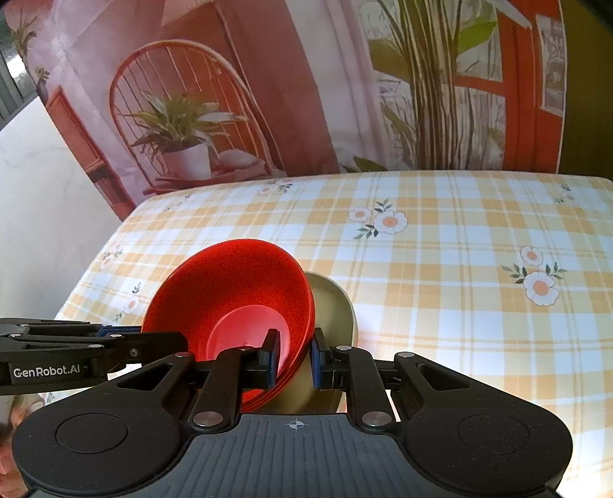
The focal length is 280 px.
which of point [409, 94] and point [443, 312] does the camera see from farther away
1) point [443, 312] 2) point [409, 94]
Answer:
2) point [409, 94]
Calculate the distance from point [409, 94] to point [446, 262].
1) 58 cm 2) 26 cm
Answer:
2) 26 cm
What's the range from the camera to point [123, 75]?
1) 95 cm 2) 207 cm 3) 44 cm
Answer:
3) 44 cm
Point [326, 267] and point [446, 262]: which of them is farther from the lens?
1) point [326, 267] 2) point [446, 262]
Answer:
1) point [326, 267]
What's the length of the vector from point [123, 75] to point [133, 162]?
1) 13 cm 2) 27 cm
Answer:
2) 27 cm
